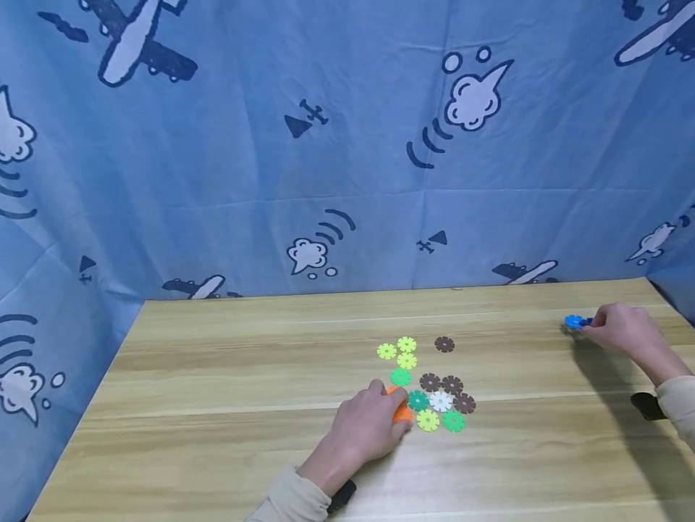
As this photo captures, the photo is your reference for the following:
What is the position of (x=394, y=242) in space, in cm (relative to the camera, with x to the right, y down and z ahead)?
(8.3, -3.6, 60.5)

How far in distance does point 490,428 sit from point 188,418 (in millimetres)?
434

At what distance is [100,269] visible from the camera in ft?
2.072

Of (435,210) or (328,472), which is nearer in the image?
(328,472)

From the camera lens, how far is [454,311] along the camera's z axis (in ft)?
2.112

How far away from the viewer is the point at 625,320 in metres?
0.463

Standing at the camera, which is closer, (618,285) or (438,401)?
(438,401)

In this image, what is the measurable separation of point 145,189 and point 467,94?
48.1 centimetres

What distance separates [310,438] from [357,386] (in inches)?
4.10

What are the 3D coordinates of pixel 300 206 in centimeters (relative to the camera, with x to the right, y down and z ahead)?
(-7.6, -9.7, 55.9)

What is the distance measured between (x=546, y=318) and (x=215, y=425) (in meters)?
0.581

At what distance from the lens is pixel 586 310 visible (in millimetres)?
619

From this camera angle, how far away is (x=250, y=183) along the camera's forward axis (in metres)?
0.533

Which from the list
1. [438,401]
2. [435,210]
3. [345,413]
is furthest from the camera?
[435,210]

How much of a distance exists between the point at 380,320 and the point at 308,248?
0.644 feet

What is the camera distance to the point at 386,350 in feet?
1.920

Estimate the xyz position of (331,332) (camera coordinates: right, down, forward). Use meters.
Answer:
(-0.029, 0.142, 0.624)

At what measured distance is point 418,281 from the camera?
670 millimetres

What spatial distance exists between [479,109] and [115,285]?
0.712 metres

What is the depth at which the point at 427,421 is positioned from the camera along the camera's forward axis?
1.612 feet

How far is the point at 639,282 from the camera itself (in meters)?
0.670

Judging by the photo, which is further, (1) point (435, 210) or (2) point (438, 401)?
(1) point (435, 210)

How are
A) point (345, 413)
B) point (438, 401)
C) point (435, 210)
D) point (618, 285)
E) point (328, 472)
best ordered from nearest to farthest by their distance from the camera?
point (328, 472), point (345, 413), point (438, 401), point (435, 210), point (618, 285)
